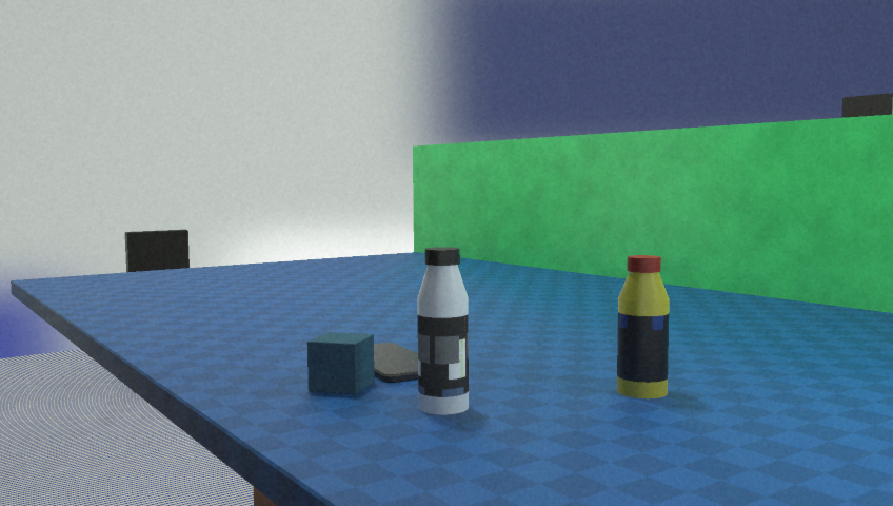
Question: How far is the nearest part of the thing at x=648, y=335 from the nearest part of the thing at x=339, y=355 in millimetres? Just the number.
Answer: 233

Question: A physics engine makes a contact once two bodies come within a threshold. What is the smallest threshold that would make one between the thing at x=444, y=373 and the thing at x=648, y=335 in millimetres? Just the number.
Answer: 145

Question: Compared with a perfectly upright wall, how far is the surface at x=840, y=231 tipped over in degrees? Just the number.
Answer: 0

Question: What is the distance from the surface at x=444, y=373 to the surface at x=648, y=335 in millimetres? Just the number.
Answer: 188

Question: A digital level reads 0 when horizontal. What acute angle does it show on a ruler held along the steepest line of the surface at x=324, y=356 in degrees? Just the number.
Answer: 90

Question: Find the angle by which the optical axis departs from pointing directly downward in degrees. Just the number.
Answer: 85

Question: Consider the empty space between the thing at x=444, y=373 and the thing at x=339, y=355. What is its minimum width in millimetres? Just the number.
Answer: 70

